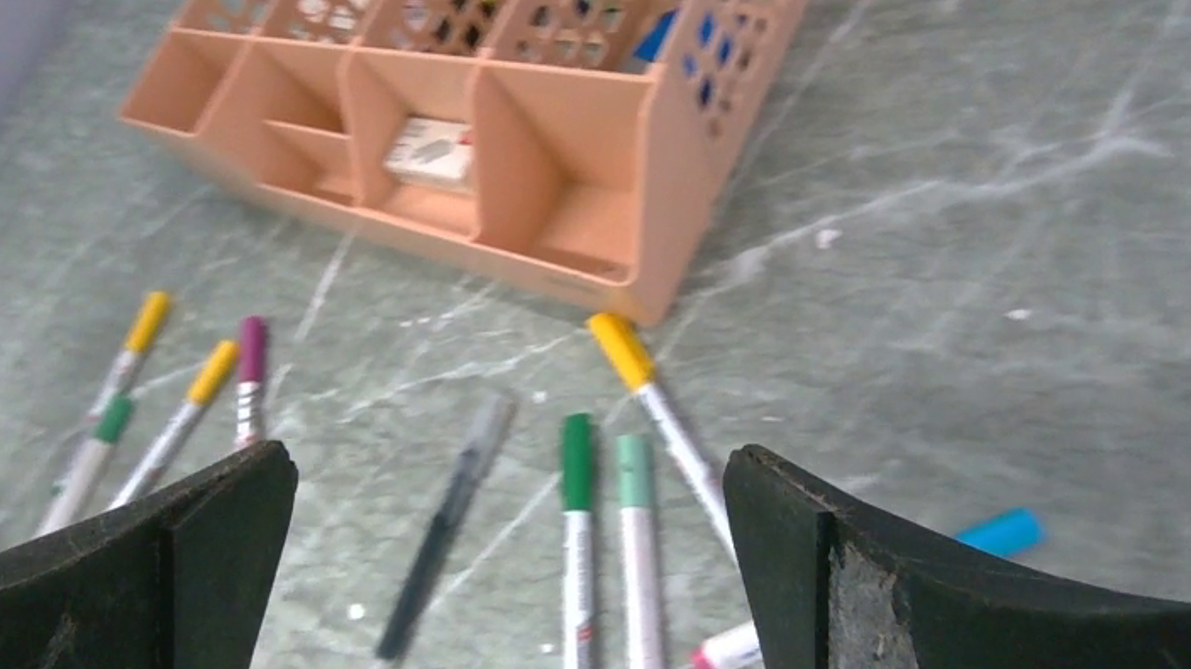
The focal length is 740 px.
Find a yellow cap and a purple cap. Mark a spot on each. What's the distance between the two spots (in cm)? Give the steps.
Yellow cap: at (625, 353), depth ~ 31.7 cm
Purple cap: at (251, 329), depth ~ 42.9 cm
Difference in the image plane ~ 20.6 cm
Depth difference = 42.9 - 31.7 = 11.2 cm
Total distance = sqrt(difference in the image plane**2 + depth difference**2) = sqrt(20.6**2 + 11.2**2) = 23.4 cm
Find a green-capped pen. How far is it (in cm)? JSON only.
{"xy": [575, 459], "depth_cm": 30.9}
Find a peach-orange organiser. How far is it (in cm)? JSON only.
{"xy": [310, 53], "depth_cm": 37.0}
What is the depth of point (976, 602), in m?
0.06
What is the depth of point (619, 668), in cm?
28.1
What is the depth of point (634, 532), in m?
0.29
